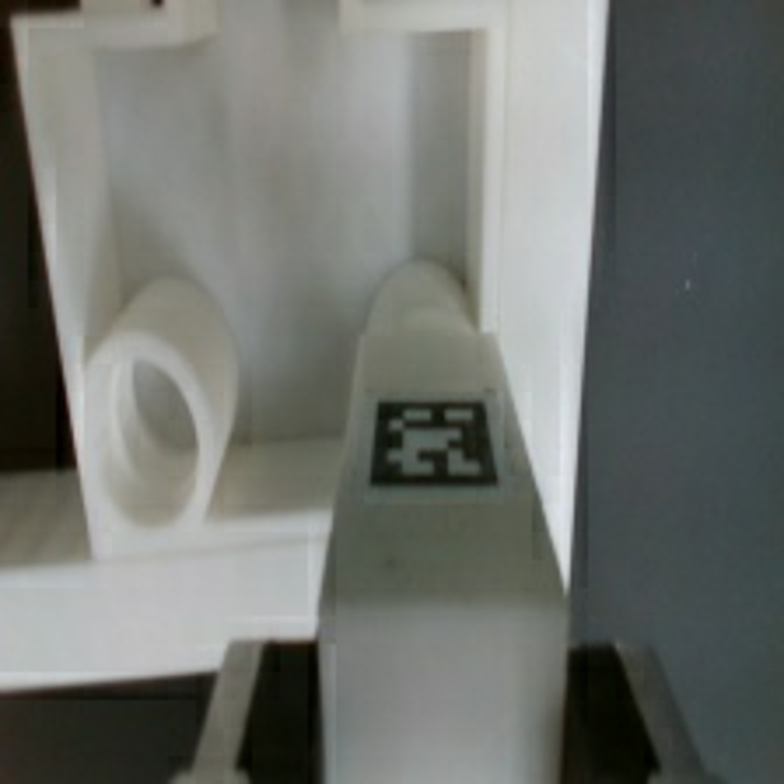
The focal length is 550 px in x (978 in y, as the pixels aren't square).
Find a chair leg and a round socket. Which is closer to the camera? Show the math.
Chair leg: pixel (432, 456), depth ~ 8.4 cm
Round socket: pixel (148, 414), depth ~ 16.2 cm
Depths: 8.4 < 16.2
Closer to the camera: chair leg
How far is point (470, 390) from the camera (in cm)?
9.7
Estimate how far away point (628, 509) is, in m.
0.179
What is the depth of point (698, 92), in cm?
15.1
